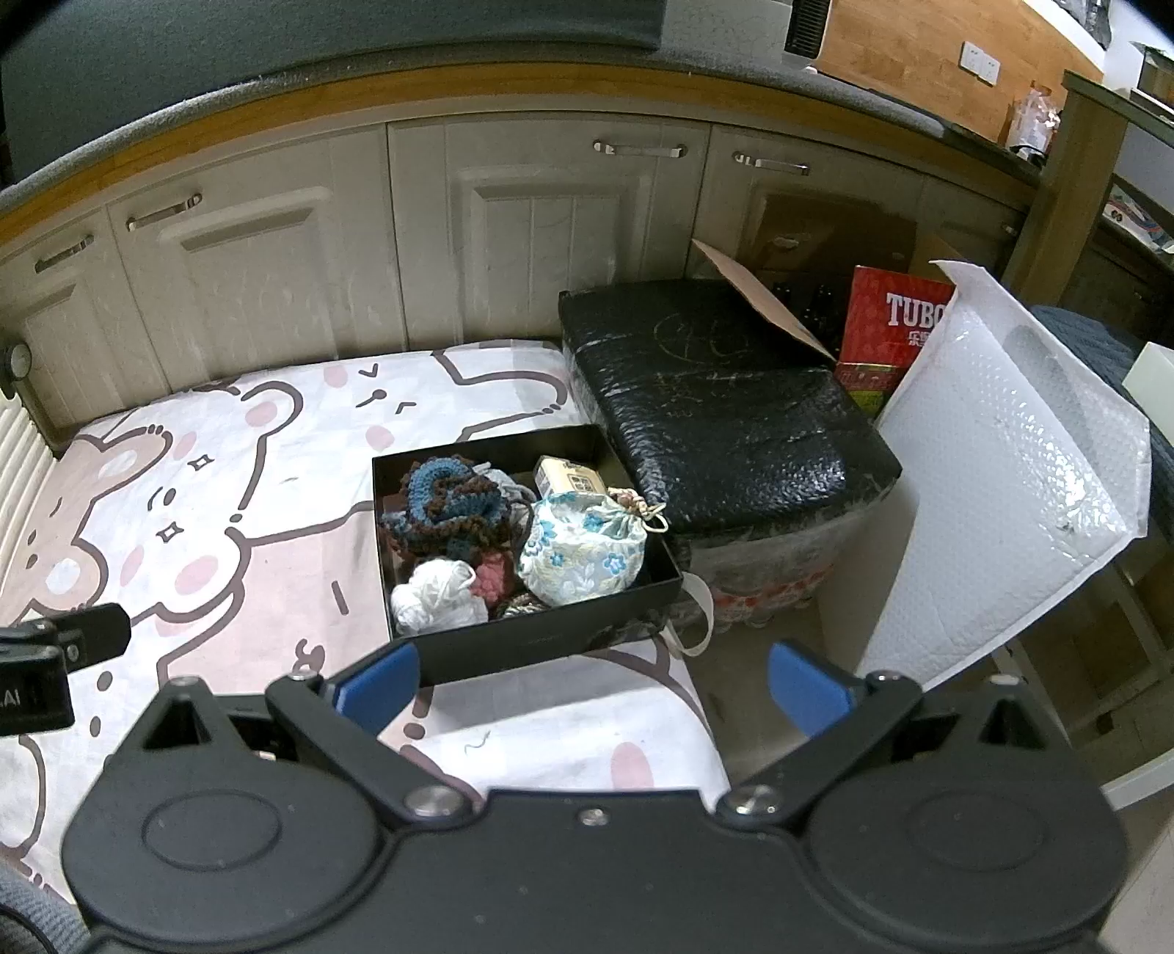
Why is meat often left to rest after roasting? Resting helps the meat hold on to its juices when it is cut.
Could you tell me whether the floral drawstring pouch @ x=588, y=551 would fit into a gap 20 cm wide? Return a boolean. true
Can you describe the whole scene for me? A black gripper with blue pads faces a low surface covered by a cartoon-patterned sheet, with an open box of yarn and small items on it. A bulky parcel in shiny black wrap, a red box and a padded mailer sit to the right. A row of pale cabinets under a dark countertop runs along the back.
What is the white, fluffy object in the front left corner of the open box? It looks like a bundle of white yarn.
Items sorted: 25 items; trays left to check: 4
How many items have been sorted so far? 25 items have been sorted so far.
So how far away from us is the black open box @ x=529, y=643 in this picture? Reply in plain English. Measured from the camera, the black open box @ x=529, y=643 is 35.8 cm away.
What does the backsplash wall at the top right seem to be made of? Wood or wood-look panels
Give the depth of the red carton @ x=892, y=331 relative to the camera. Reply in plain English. The distance from the camera to the red carton @ x=892, y=331 comes out to 51.4 cm.
